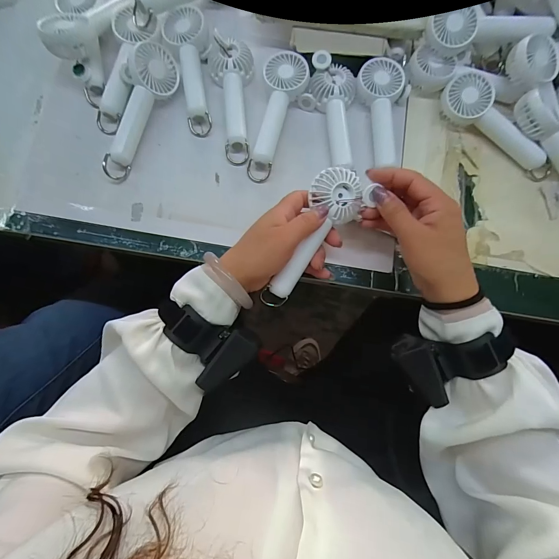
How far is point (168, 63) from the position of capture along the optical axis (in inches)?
15.51

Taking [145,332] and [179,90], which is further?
[179,90]

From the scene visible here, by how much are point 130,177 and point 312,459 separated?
364mm

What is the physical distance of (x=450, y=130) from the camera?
41.3 centimetres

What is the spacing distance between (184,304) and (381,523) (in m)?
0.23

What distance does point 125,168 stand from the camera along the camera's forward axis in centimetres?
38.5

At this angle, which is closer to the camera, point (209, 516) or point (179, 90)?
point (209, 516)

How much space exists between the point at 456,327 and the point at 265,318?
813 millimetres

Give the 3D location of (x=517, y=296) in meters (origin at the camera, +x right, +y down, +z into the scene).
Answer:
(0.277, 0.020, 0.370)

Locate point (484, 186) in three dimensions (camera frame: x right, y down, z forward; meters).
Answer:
(0.257, -0.116, 0.399)

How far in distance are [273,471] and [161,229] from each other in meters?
0.28

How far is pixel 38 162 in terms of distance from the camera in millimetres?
387

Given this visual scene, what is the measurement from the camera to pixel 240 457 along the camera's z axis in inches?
9.55

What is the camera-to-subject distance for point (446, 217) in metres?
0.28

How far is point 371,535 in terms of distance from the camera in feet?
0.66

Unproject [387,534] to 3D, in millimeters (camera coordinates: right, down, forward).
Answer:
(68, 161, 202)

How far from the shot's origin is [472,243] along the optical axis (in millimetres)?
381

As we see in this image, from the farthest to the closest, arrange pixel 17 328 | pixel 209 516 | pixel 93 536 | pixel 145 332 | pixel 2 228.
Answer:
pixel 17 328, pixel 2 228, pixel 145 332, pixel 209 516, pixel 93 536

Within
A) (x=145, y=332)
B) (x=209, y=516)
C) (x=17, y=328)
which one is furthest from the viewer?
(x=17, y=328)

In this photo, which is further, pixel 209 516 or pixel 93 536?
pixel 209 516

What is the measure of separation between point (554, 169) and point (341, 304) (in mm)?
766

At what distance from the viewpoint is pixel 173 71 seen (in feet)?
1.31

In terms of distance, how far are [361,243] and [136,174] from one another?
11.30 inches
